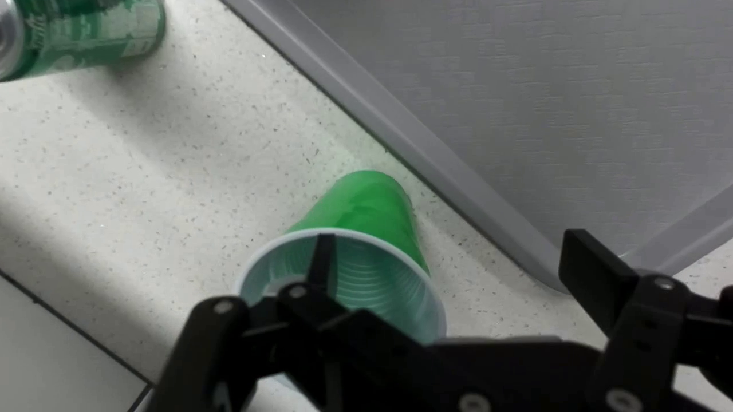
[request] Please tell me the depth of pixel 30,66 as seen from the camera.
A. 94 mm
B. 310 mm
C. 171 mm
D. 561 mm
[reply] C
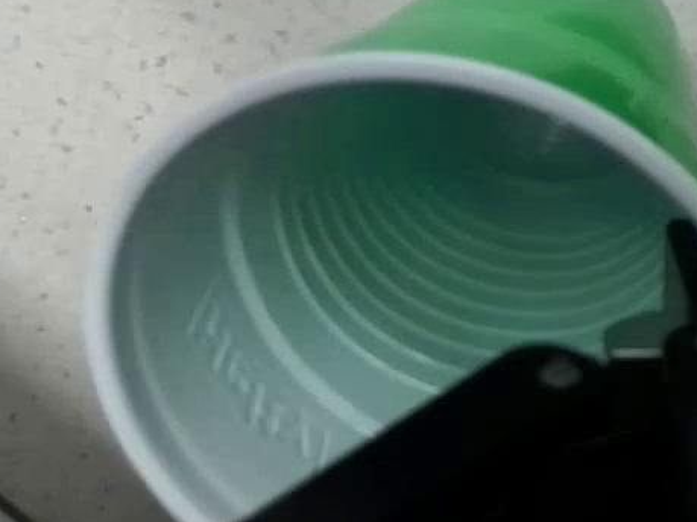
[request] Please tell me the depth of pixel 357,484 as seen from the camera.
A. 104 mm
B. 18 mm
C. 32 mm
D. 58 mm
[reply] A
